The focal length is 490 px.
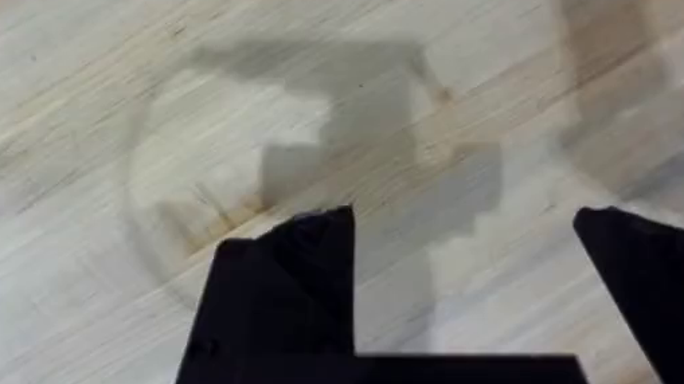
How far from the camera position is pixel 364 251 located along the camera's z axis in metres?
0.40

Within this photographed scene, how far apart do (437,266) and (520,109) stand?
14.6 cm

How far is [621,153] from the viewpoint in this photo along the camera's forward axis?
0.41 m

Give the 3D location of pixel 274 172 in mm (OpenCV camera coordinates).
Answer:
(-52, -15, 381)

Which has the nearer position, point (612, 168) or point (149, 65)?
point (149, 65)

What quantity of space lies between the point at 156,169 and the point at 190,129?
0.130ft

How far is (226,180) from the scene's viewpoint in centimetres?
37.9

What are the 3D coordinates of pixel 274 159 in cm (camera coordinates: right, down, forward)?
(-5.2, -2.6, 38.0)

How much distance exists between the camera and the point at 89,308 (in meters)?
0.38

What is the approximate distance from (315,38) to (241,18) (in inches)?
2.22

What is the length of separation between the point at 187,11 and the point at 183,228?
6.40 inches

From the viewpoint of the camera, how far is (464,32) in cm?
38.1

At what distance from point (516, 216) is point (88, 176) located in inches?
13.32

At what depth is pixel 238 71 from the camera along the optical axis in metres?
0.37

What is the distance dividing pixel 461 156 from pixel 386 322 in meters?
0.15

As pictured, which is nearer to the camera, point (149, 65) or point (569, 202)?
point (149, 65)

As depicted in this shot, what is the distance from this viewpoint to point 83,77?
1.180 feet

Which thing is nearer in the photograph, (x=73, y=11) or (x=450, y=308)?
(x=73, y=11)

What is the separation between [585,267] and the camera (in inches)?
16.46

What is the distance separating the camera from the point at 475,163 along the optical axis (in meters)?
0.40

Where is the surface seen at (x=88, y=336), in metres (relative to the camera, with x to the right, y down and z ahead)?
(-0.195, 0.111, 0.384)
